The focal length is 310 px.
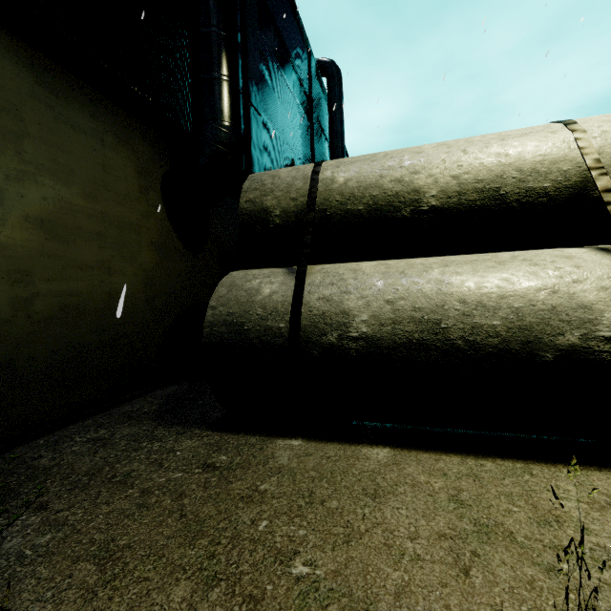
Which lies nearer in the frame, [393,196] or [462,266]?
[462,266]

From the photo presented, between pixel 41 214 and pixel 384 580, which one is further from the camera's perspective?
pixel 41 214

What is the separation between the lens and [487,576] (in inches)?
64.8

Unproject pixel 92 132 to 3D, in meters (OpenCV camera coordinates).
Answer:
(-3.23, -2.63, 4.63)

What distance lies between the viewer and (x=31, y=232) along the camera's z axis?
3826 millimetres

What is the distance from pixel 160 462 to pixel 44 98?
15.8 feet

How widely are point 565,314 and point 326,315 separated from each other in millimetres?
2133

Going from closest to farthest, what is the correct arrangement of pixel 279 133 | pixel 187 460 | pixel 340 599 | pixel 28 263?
pixel 340 599 < pixel 187 460 < pixel 28 263 < pixel 279 133

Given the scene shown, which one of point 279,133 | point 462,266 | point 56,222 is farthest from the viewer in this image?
point 279,133

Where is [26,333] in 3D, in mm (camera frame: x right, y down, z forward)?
(-3415, 344, 3736)

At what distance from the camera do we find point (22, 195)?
12.3 feet

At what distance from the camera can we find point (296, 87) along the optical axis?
49.6 ft

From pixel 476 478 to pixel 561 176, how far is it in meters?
3.35

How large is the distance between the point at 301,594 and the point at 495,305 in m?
2.66

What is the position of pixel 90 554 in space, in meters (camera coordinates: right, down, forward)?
(-1.33, 1.54, 1.89)

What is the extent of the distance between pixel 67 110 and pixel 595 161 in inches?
261

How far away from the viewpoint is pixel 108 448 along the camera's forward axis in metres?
3.28

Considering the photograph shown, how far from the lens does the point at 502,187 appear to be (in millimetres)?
3578

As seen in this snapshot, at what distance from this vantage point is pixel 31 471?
2.88 metres

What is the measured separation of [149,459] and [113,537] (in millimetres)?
1028

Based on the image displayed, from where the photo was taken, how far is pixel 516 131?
3.87 metres

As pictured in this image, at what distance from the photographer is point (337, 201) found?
4152 mm

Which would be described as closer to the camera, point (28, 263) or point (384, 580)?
point (384, 580)
